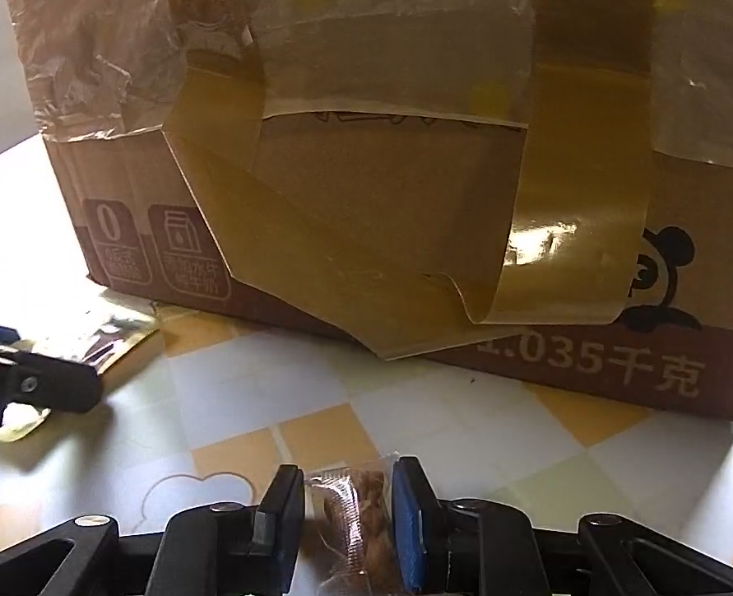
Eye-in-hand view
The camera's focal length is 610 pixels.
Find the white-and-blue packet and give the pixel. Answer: I can't spot any white-and-blue packet.
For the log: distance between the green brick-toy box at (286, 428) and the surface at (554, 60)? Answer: I don't see any green brick-toy box in this image.
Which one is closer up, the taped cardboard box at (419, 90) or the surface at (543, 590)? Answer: The surface at (543, 590), I think.
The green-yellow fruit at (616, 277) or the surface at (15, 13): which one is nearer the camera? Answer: I don't see any green-yellow fruit in this image.
